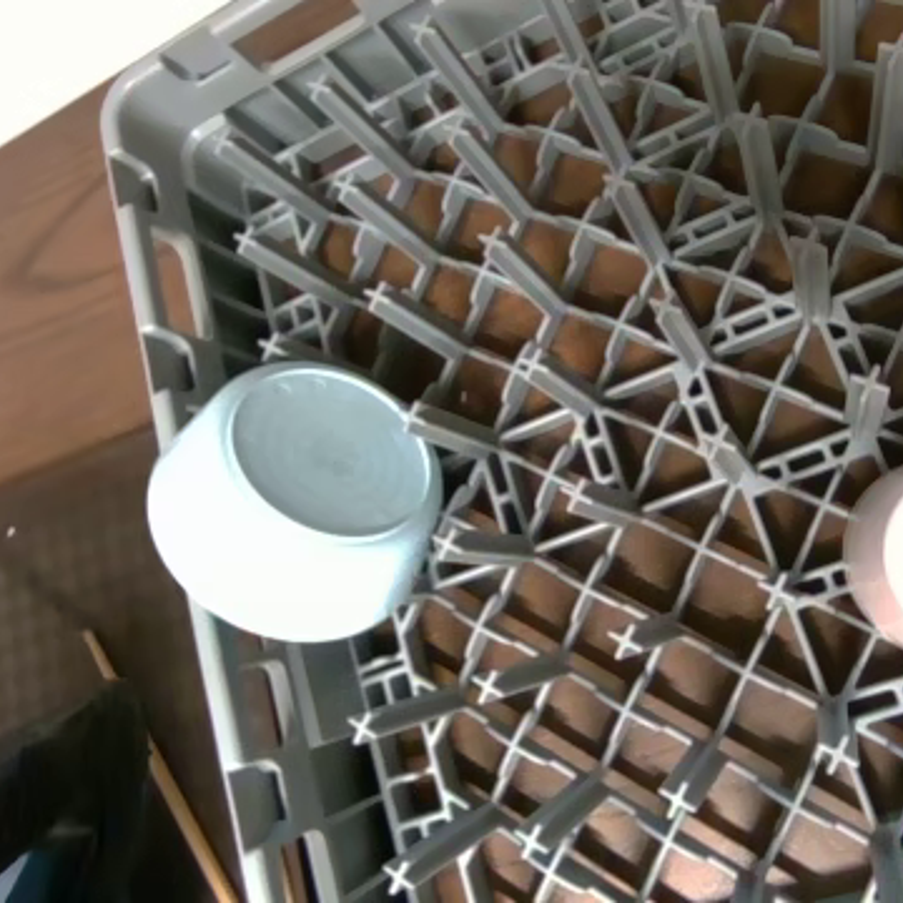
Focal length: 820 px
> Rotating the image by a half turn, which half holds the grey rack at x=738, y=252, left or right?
left
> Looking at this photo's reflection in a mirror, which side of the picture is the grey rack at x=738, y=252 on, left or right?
left
